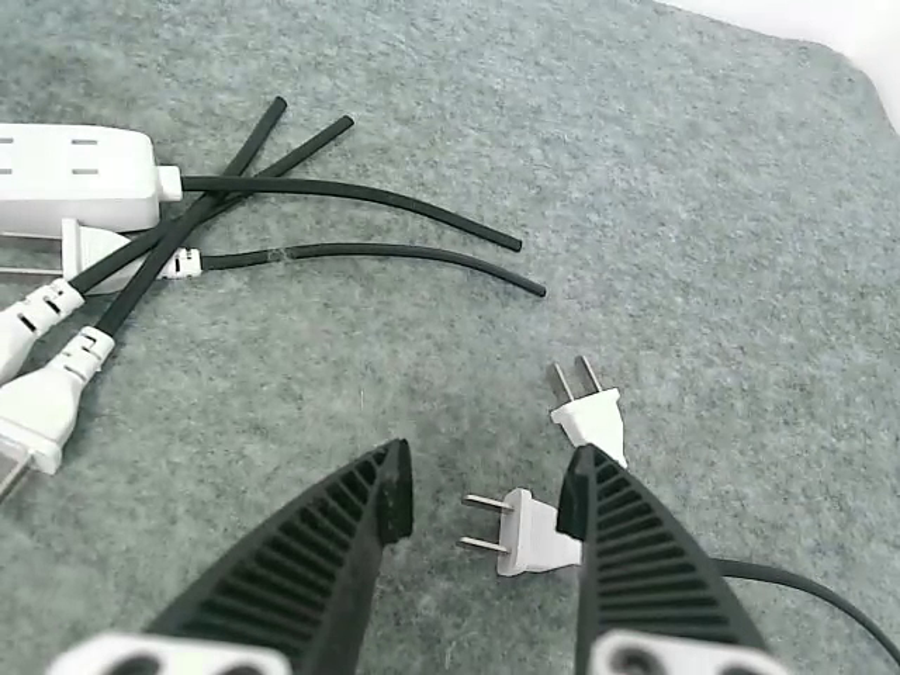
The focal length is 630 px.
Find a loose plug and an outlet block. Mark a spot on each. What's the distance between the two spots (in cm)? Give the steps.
Loose plug: pixel (529, 532), depth ≈ 18.7 cm
Outlet block: pixel (71, 175), depth ≈ 18.8 cm
Offset in the image plane ≈ 17.2 cm
Depth offset = 18.8 - 18.7 = 0.1 cm
Straight-line distance = √(offset in the image plane² + depth offset²) = √(17.2² + 0.1²) = 17.2 cm
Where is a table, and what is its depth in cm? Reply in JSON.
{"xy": [730, 211], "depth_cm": 33.8}
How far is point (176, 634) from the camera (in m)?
0.077
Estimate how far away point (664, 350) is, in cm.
26.4
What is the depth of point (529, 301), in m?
0.253
